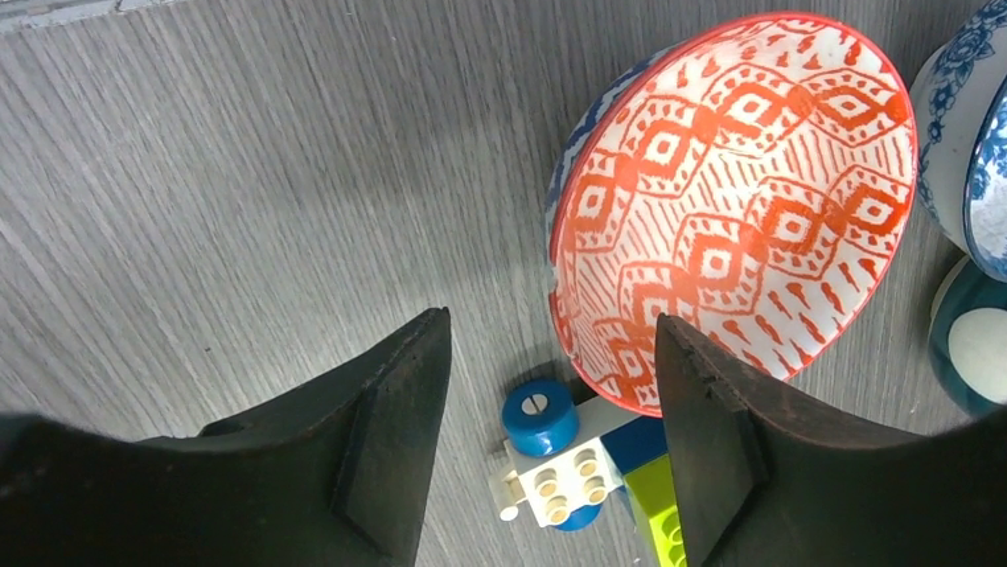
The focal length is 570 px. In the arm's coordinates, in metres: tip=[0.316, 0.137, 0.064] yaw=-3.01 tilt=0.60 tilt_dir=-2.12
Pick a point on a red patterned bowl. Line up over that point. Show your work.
Red patterned bowl: pixel (734, 210)
Spot straight below the gripper: (550, 321)
Offset right in the picture ≈ 0.078 m
Offset up in the picture ≈ 0.011 m
Picture right, in the arm's axes = (cos(yaw), sin(yaw)) = (cos(-3.01), sin(-3.01)) = (-0.991, -0.131)
Picture up, in the arm's axes = (-sin(yaw), cos(yaw)) = (0.131, -0.991)
Move = offset right × picture right + offset up × picture up = 0.078 × (-0.991, -0.131) + 0.011 × (0.131, -0.991) = (-0.076, -0.021) m
New position = tip + move = (0.316, 0.137) + (-0.076, -0.021) = (0.240, 0.116) m
Length of the move = √((-0.076)² + (-0.021)²) = 0.079 m
Lined up before the move (within 0.02 m)? 0.079 ≥ 0.02, so no
